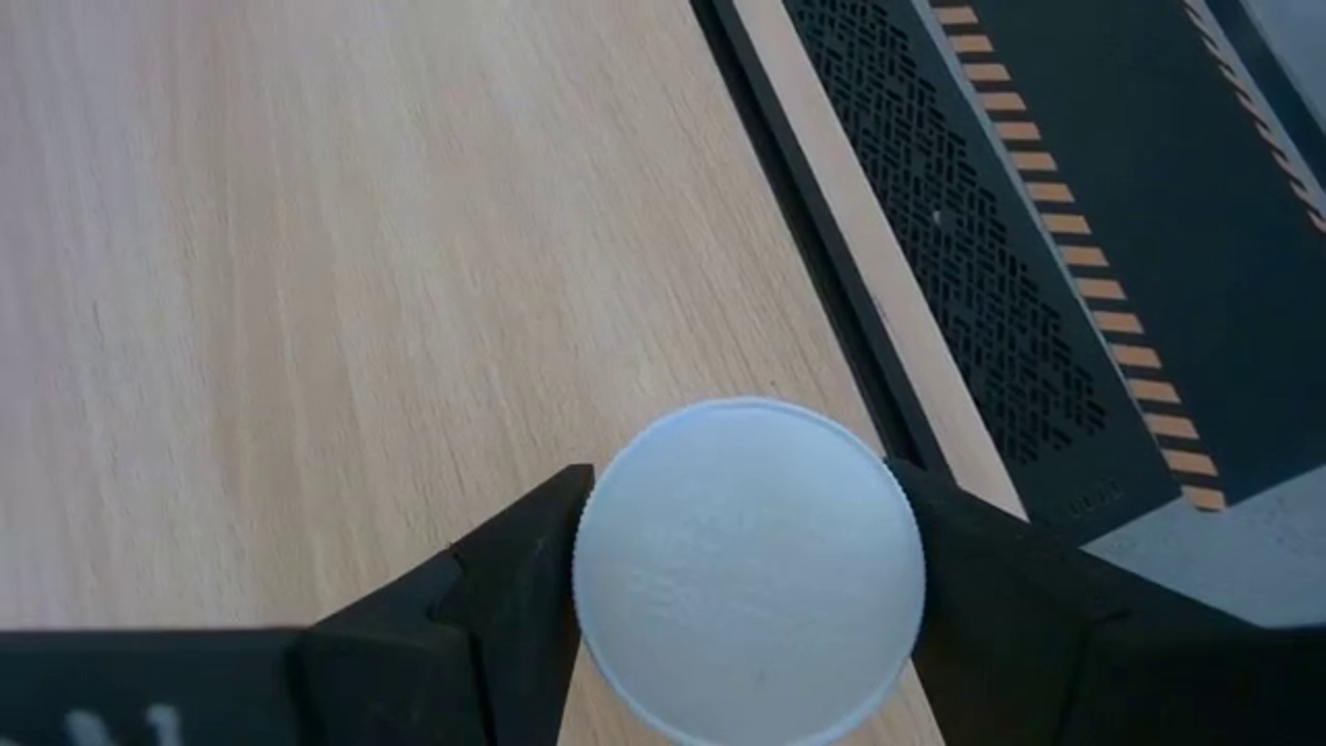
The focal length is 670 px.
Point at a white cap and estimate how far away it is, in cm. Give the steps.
Location: (748, 577)
Edges: (574, 570), (923, 570)
Span in the image = 923 - 574 = 349 px
Physical span ≈ 4.3 cm
Distance = focal length * physical span / span in the image = 670 * 4.3 / 349 = 8.3 cm
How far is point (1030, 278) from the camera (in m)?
0.511
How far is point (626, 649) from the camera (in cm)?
8.0
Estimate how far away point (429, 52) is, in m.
0.167
